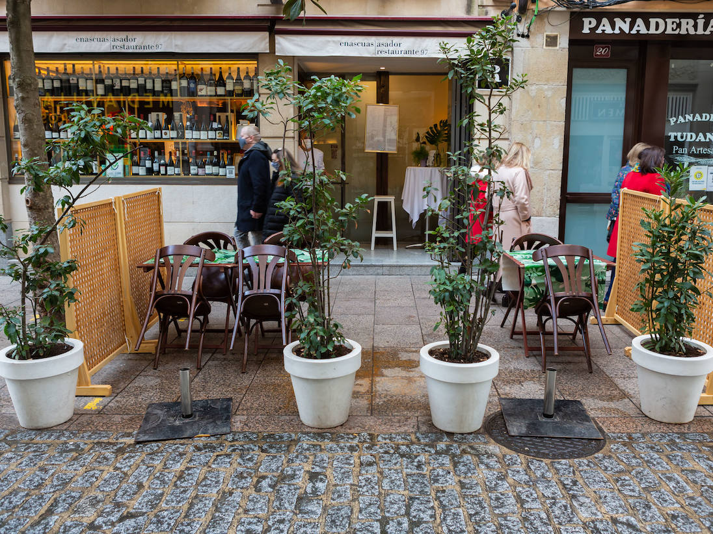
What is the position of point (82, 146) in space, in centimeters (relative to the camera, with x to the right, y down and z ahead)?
(-197, -87, 471)

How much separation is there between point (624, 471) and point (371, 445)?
1561 mm

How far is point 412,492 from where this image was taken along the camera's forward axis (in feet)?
12.1

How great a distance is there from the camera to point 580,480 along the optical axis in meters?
3.78

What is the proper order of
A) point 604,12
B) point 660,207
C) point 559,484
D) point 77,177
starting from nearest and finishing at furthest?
point 559,484 < point 77,177 < point 660,207 < point 604,12

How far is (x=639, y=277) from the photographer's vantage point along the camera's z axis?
651cm

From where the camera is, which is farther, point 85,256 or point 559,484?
point 85,256

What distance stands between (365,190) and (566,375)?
7109mm

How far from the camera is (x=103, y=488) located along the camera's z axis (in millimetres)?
3766

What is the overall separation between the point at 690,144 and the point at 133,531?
913 centimetres

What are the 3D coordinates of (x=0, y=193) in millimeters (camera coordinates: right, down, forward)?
(-5083, -1047, 9408)

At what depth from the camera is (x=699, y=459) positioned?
3.98 m

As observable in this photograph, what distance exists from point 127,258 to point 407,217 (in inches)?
272

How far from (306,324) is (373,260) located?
5.41 metres

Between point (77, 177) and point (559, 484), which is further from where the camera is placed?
point (77, 177)

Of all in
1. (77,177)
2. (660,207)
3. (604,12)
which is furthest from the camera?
(604,12)

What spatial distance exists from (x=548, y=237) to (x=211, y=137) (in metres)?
5.28

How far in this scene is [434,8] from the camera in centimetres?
895

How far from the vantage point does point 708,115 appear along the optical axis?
30.7 ft

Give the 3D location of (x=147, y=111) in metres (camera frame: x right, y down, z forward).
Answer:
(-3.10, -2.32, 9.71)

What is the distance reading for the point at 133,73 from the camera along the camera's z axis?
959 centimetres

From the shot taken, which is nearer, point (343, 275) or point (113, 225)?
point (113, 225)

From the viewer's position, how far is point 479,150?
4.33 metres
